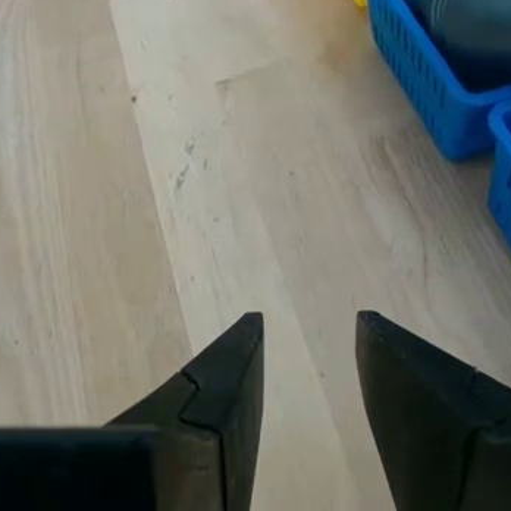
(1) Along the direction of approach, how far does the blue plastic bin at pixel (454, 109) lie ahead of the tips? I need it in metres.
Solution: 0.093 m
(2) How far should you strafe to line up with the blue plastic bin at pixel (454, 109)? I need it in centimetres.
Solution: right by 6.3 cm
